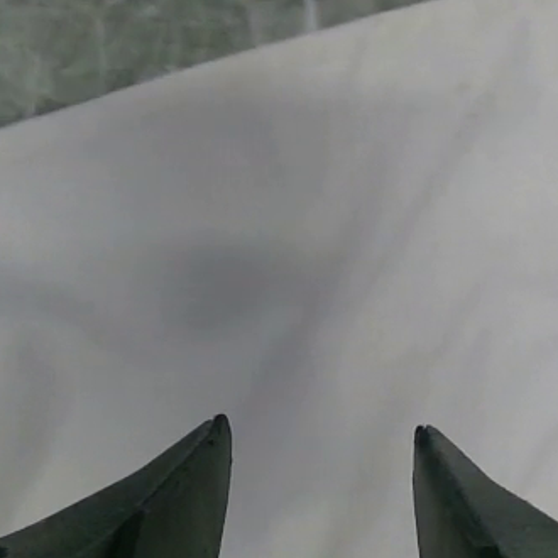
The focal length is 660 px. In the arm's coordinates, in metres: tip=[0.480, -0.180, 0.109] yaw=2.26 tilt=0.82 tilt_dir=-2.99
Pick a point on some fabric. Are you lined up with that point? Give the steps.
Fabric: pixel (513, 218)
Going straight down, the gripper lands at: (206, 364)
Gap right in the image ~ 0.128 m
Gap up in the image ~ 0.050 m
Image right, in the arm's axes = (cos(yaw), sin(yaw)) = (cos(2.26), sin(2.26)) = (-0.636, 0.772)
Image up, in the arm's axes = (-sin(yaw), cos(yaw)) = (-0.772, -0.636)
Move = gap right * image right + gap up * image up = 0.128 * (-0.636, 0.772) + 0.050 * (-0.772, -0.636) = (-0.120, 0.067) m
Goal = tip + move = (0.480, -0.180) + (-0.120, 0.067) = (0.360, -0.113) m
Distance to move = sqrt((-0.120)**2 + 0.067**2) = 0.137 m
Lined up (within 0.02 m)? 0.137 >= 0.02, so no
